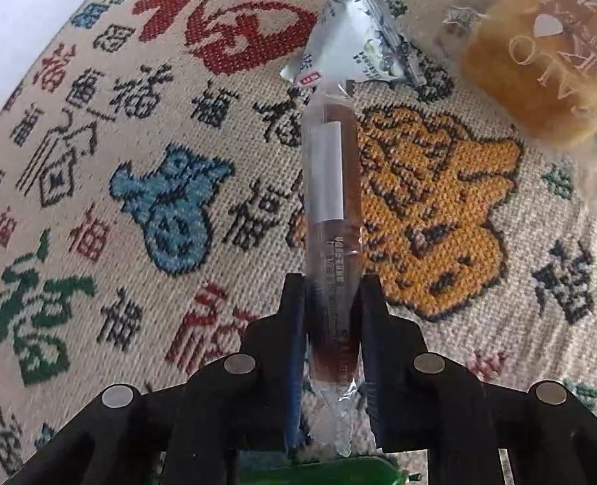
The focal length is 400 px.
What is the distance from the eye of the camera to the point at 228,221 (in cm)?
16.4

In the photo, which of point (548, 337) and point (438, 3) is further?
point (438, 3)

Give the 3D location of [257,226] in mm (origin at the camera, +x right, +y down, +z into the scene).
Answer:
(-16, -6, 162)

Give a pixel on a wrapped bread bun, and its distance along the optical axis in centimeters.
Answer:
(553, 56), 11.8 centimeters

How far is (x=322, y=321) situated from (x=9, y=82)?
23.3 cm

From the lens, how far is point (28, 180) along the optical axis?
0.18 meters

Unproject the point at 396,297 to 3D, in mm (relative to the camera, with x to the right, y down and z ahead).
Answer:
(37, 22, 150)

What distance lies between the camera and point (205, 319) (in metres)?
0.15

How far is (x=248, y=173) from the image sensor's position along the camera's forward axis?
0.17 m

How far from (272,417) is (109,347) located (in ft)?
0.37

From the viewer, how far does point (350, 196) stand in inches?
4.54

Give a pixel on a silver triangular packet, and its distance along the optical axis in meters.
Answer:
(355,39), 0.148 meters

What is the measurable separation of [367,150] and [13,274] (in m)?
0.18

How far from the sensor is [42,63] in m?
0.20

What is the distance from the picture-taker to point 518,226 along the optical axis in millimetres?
151

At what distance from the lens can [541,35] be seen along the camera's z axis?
11.9 centimetres

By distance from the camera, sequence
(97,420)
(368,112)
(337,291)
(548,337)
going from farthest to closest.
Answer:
1. (368,112)
2. (548,337)
3. (337,291)
4. (97,420)

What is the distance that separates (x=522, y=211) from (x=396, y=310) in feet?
0.23

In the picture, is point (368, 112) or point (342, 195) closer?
point (342, 195)
